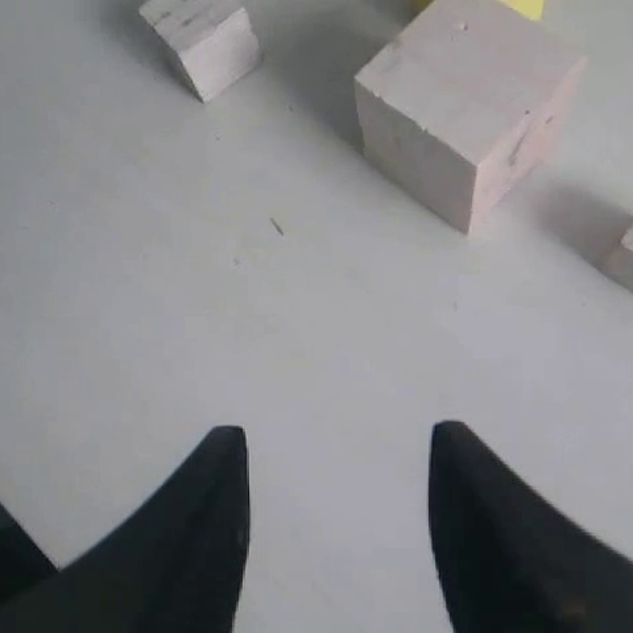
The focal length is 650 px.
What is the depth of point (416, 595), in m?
0.314
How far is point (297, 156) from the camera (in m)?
0.409
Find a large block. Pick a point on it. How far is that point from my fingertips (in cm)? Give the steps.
Where the fingertips would meet: at (338, 473), depth ≈ 12.0 cm
Large block: at (462, 102), depth ≈ 31.2 cm
Ahead = object depth - fingertip depth = 31.2 - 12.0 = 19.2 cm
Right of the fingertips ≈ 6.2 cm
Down from the fingertips ≈ -12.4 cm
Distance = √(ahead² + right² + down²) = √(19.2² + 6.2² + (-12.4)²) = 23.7 cm
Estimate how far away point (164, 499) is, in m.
0.090
